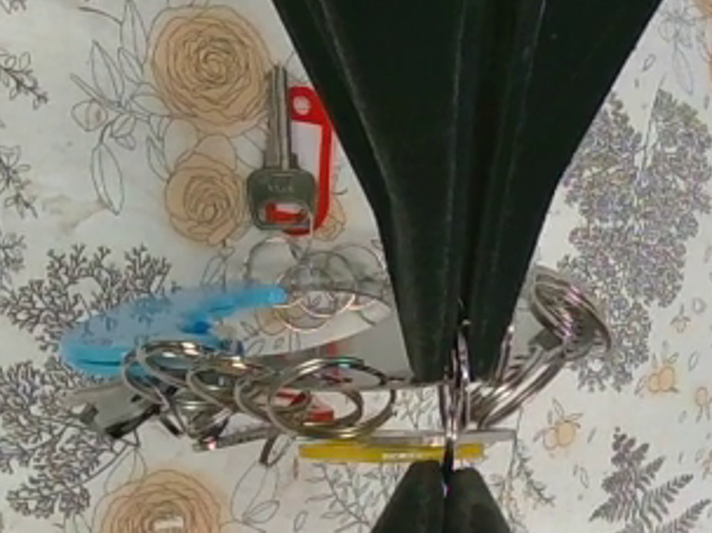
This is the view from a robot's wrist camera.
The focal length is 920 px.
[request] Could you work out the distance between the surface at 31,172 and the surface at 440,513?
[reply] 7.9 inches
[request] depth of the surface at 471,149
[reply] 4.7 inches
[request] The surface at 581,24 and the surface at 471,149: distance?
[reply] 0.9 inches
[request] Which would the camera see as farther away: the surface at 31,172 or the surface at 581,24?
[reply] the surface at 31,172
[request] Which is further off, the surface at 341,522 or the surface at 440,513?
[reply] the surface at 341,522
[request] depth from camera for the surface at 424,217
[reply] 4.8 inches
[request] Can you tell how far the surface at 106,435 is from the camera?
[reply] 11.1 inches
